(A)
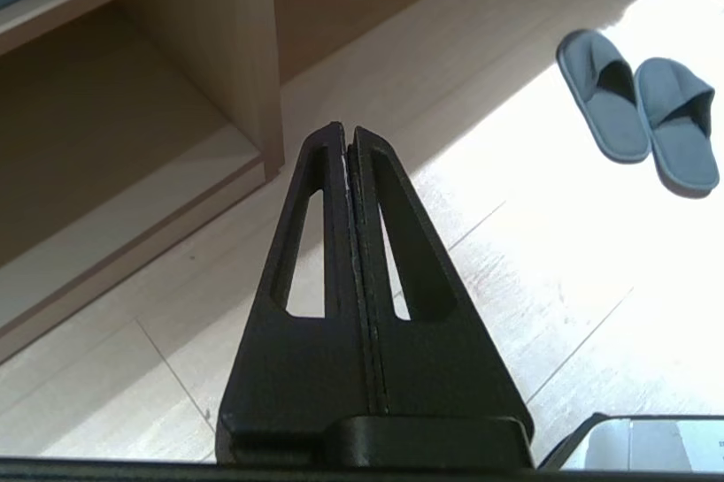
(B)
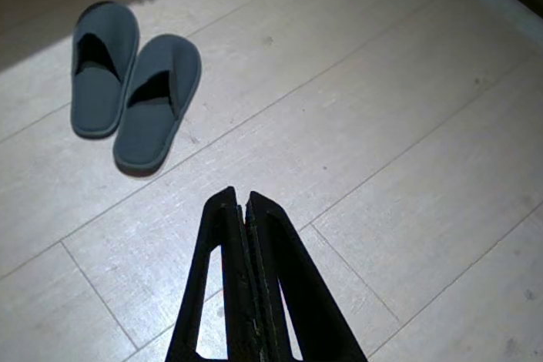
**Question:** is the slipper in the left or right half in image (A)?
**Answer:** right

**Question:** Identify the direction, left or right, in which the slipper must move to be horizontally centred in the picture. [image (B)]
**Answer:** right

